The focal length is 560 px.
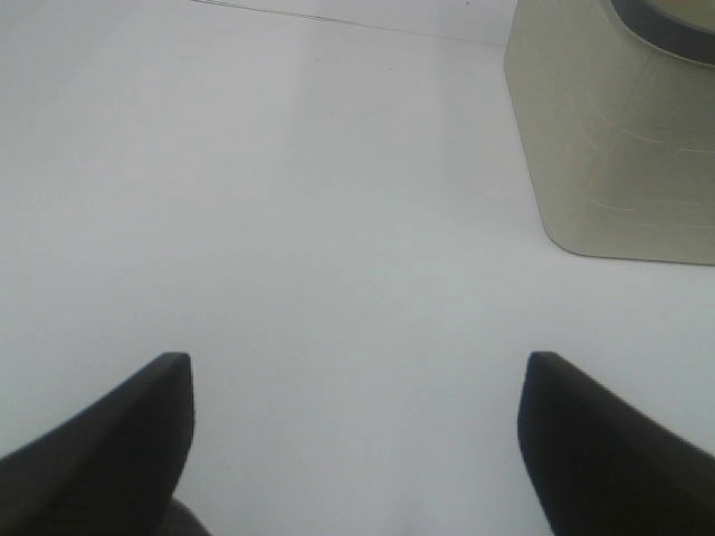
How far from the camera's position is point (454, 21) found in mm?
697

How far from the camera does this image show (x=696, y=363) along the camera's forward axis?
40.4 cm

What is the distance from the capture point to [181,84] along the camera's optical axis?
0.58 meters

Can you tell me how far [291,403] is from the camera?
364 millimetres

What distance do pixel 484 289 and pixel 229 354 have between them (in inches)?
7.76

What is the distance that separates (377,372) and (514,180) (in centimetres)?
24.1

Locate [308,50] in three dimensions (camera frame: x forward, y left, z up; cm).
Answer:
(63.8, 5.5, 22.5)

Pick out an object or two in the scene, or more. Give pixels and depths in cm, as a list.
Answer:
- beige box [615,146]: 38.1 cm

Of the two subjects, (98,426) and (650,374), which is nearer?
(98,426)

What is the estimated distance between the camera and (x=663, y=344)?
1.353 ft

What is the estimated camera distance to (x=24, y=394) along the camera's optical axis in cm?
35.6

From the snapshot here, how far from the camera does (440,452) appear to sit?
350 mm

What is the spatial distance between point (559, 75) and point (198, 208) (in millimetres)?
315

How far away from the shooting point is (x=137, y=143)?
1.697 feet

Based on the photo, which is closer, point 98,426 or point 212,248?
point 98,426

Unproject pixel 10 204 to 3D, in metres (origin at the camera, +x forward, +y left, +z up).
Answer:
(0.461, 0.284, 0.036)

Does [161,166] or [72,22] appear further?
[72,22]

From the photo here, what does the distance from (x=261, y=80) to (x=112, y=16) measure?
214 millimetres
